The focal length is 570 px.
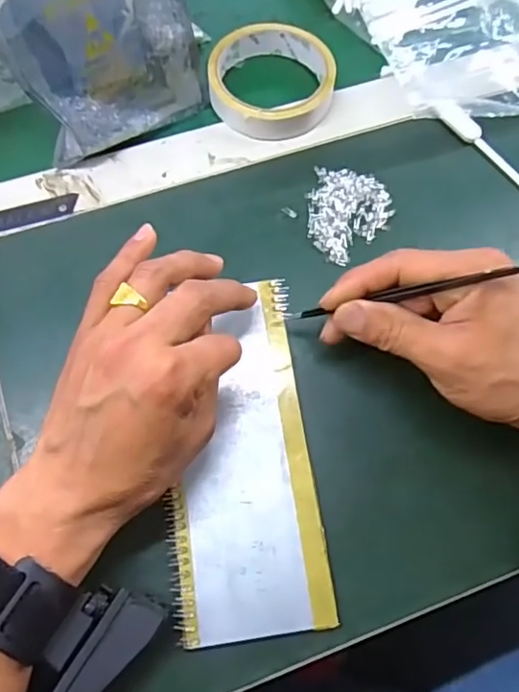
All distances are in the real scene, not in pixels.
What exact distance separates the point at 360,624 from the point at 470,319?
0.573 ft

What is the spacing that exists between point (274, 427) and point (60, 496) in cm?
12.7

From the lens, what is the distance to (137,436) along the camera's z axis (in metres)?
0.254

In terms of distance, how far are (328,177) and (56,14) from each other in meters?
0.199

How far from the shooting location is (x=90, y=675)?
26.8 cm

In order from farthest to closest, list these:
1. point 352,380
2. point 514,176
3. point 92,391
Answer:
point 514,176
point 352,380
point 92,391

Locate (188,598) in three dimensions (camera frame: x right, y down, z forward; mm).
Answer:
(-38, 134, 305)

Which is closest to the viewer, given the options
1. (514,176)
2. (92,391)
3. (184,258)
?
(92,391)

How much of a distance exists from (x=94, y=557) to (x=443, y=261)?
0.747 feet

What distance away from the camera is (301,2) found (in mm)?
451

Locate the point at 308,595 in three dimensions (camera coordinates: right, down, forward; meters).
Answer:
(0.026, 0.133, 0.309)

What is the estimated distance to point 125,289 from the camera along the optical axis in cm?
28.1

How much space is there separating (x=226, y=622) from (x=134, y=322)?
165 mm

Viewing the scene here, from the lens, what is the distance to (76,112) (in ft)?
1.207

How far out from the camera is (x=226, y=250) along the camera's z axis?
368 millimetres

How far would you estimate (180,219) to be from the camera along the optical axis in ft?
1.232

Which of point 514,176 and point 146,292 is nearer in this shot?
point 146,292

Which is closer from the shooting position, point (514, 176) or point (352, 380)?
point (352, 380)

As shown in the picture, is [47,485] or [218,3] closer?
[47,485]

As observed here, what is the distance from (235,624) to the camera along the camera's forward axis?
11.91 inches

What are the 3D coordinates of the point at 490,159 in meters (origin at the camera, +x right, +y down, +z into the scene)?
(0.166, -0.134, 0.409)

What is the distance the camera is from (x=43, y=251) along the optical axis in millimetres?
368

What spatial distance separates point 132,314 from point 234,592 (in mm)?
158
